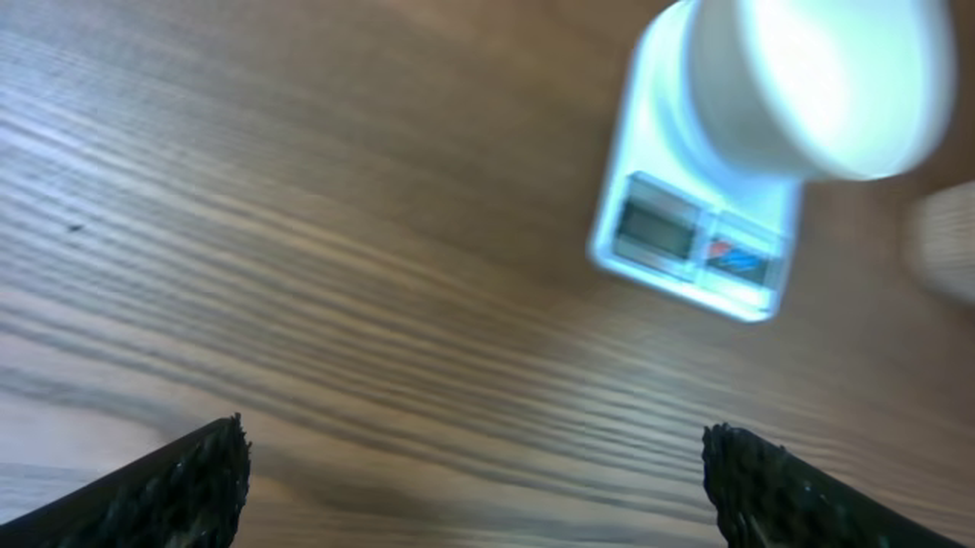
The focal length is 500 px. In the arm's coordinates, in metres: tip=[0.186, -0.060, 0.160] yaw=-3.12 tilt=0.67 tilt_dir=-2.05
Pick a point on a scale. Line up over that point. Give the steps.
Scale: pixel (695, 227)
Where the gripper would land: (367, 374)
Error right in the image ~ 0.205 m
Error up in the image ~ 0.093 m
Image right, in the arm's axes = (cos(yaw), sin(yaw)) = (cos(-3.12), sin(-3.12)) = (-1.000, -0.022)
Image up, in the arm's axes = (-sin(yaw), cos(yaw)) = (0.022, -1.000)
Move = error right * image right + error up * image up = 0.205 * (-1.000, -0.022) + 0.093 * (0.022, -1.000) = (-0.203, -0.098) m
Goal = tip + move = (0.186, -0.060) + (-0.203, -0.098) = (-0.017, -0.158) m
Length of the move = sqrt((-0.203)**2 + (-0.098)**2) = 0.225 m
Already lined up (within 0.02 m)? 0.225 >= 0.02, so no
